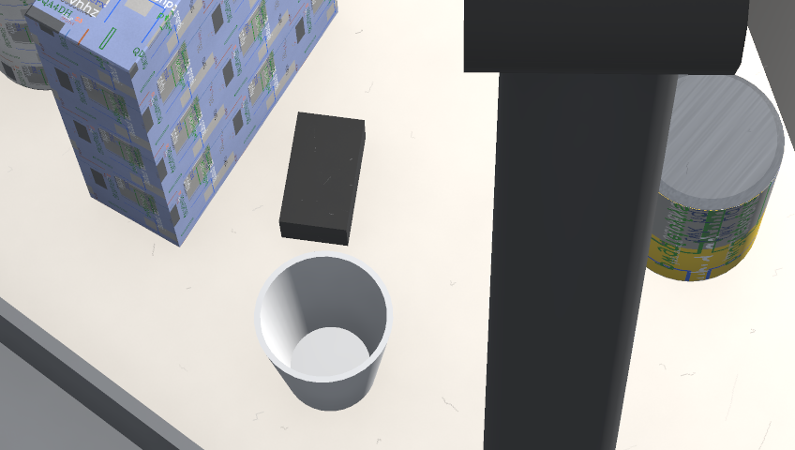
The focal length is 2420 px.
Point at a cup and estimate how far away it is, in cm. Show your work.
Position in the image: (324, 327)
Edges: (296, 395), (345, 254)
Size in the image = √((345 - 296)² + (395 - 254)²) = 149 px
True size ≈ 7.7 cm
Depth = focal length · true size / size in the image = 2420 · 7.7 / 149 = 125.1 cm
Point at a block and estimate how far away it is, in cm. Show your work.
Position in the image: (322, 178)
Edges: (312, 240), (332, 116)
Size in the image = √((332 - 312)² + (240 - 116)²) = 126 px
True size ≈ 6.6 cm
Depth = focal length · true size / size in the image = 2420 · 6.6 / 126 = 126.8 cm
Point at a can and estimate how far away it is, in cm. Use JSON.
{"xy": [714, 176], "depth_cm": 116.0}
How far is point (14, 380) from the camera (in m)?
1.242
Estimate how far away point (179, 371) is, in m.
1.245
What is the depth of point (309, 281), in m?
1.200
